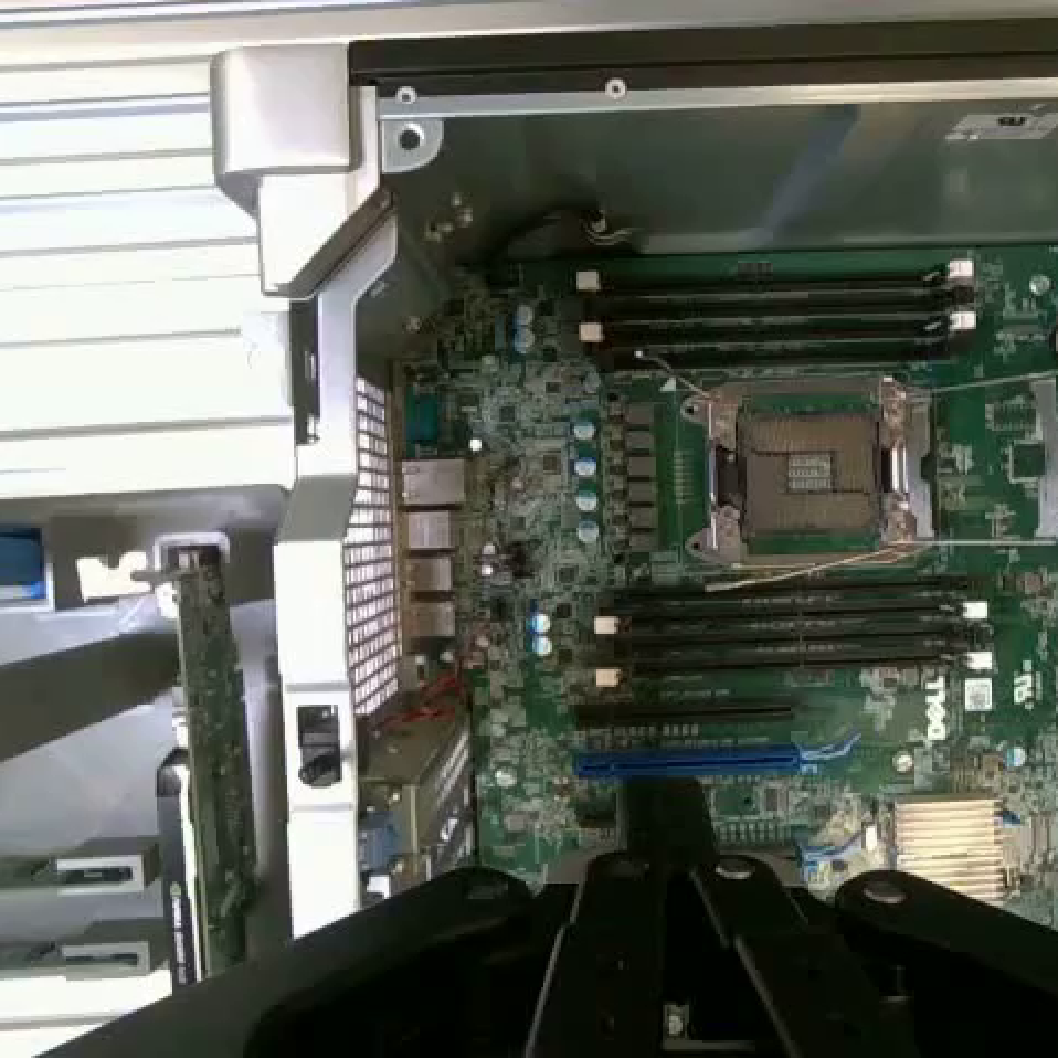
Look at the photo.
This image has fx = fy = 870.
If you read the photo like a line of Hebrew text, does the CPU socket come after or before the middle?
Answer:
before
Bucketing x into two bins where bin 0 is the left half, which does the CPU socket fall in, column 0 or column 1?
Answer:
column 1
